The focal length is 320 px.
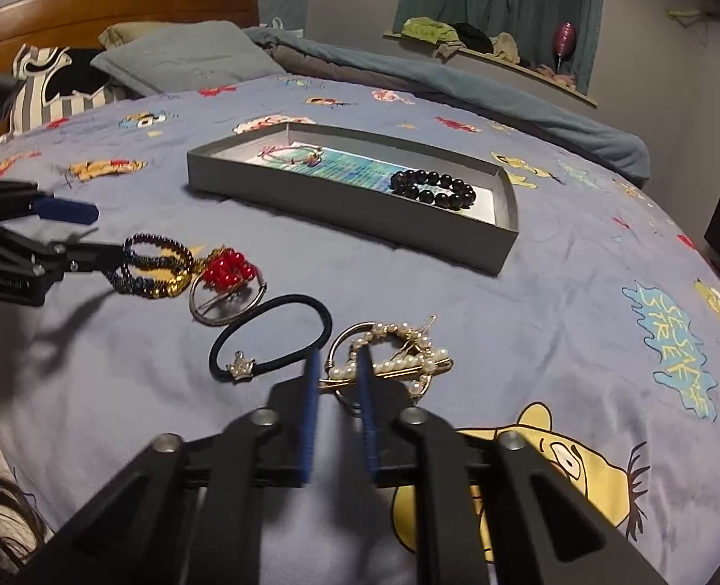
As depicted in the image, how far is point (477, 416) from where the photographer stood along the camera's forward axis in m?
0.13

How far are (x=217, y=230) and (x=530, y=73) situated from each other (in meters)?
2.44

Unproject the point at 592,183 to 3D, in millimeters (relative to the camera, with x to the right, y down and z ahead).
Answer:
(549, -242, 563)

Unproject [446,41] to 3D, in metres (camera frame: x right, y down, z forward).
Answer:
(0.645, -1.719, 1.639)

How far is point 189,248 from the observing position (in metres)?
0.20

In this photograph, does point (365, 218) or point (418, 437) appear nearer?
point (418, 437)

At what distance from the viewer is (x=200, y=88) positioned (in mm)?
672

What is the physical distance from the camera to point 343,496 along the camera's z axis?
105 mm

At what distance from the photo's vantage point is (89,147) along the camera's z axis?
1.160 feet

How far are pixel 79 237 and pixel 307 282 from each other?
0.21 meters

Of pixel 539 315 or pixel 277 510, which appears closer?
pixel 277 510

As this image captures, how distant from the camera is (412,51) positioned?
1.80 metres

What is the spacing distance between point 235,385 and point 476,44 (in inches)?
100.67

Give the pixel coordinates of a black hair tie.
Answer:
(272, 334)

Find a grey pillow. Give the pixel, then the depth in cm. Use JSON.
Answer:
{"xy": [184, 57], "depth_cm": 68.5}

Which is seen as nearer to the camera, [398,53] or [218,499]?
[218,499]

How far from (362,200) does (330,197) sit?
2.5cm

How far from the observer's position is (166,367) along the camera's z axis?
0.14 meters

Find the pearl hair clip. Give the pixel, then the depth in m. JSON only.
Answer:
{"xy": [405, 352], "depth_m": 0.146}

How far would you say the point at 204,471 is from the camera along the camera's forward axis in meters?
0.06
